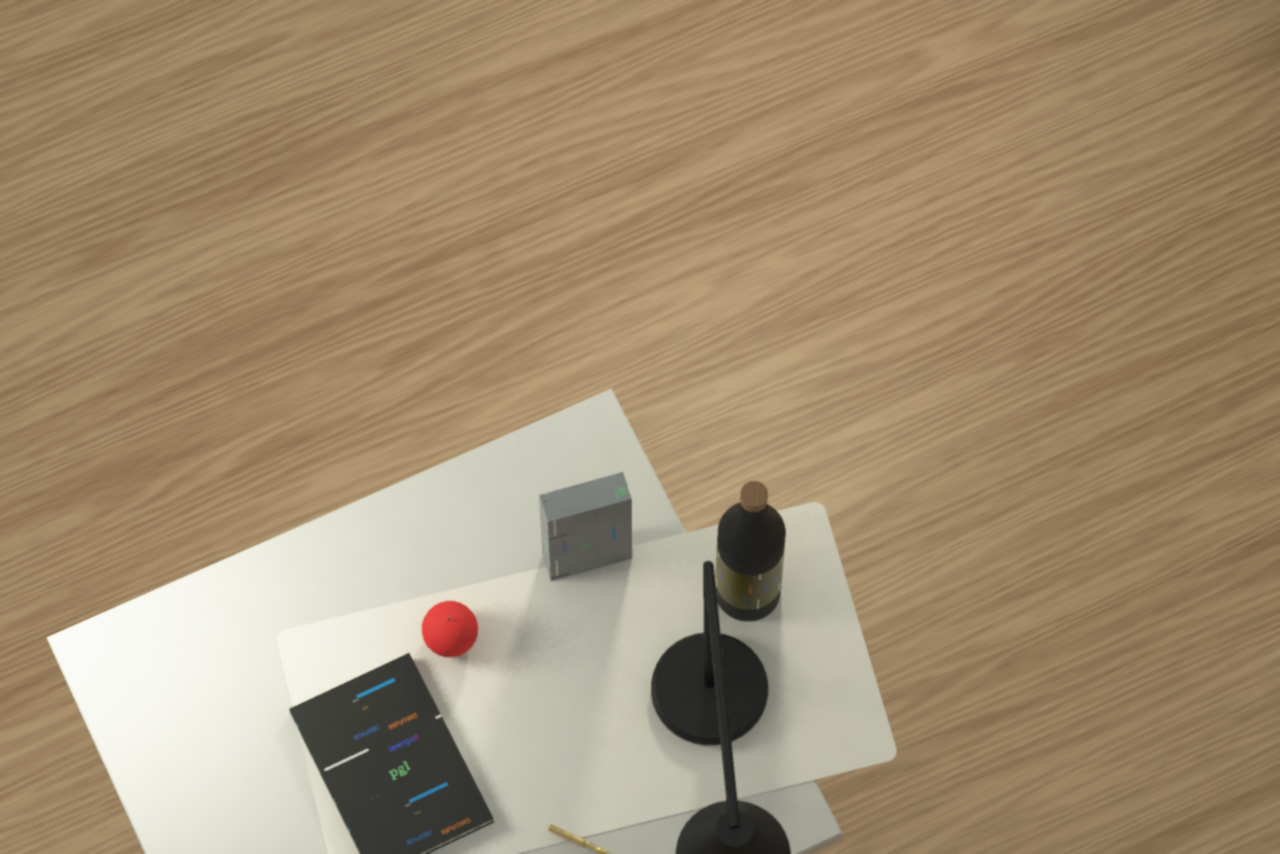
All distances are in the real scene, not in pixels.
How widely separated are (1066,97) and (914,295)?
14.88 inches

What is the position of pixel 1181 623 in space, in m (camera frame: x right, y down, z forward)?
(0.725, 0.263, 5.762)

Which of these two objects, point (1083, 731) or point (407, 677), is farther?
point (1083, 731)

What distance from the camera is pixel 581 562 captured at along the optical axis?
4923 mm

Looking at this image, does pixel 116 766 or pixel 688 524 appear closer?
pixel 116 766

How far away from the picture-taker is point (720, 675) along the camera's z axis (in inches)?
181.50

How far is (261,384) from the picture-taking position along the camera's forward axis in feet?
19.34

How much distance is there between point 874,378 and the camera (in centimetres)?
589.9

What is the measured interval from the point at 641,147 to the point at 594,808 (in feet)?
4.75

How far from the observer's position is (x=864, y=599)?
18.947 ft

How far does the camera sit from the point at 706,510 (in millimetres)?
5824

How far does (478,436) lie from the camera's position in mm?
5866

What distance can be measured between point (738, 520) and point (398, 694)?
18.06 inches

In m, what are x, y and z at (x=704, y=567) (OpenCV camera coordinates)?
(0.070, 0.153, 4.688)

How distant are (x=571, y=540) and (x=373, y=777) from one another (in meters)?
0.35

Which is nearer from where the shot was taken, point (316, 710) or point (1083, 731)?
point (316, 710)

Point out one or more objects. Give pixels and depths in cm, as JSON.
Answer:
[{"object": "box", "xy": [586, 526], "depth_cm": 482.4}, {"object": "book", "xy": [391, 762], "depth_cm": 485.0}]

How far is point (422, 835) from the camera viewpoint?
189.66 inches
